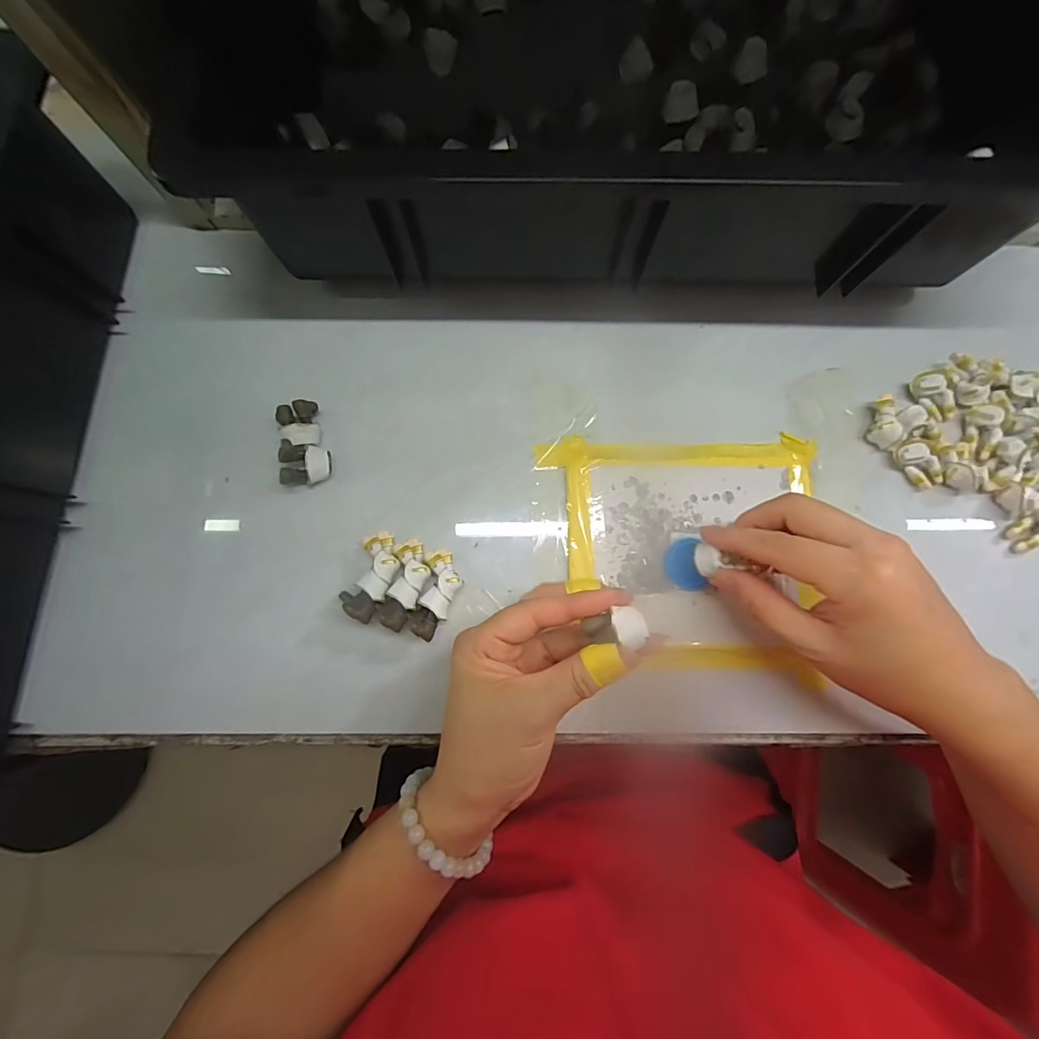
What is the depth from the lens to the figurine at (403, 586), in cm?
26.1
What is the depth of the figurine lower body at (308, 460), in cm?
28.2
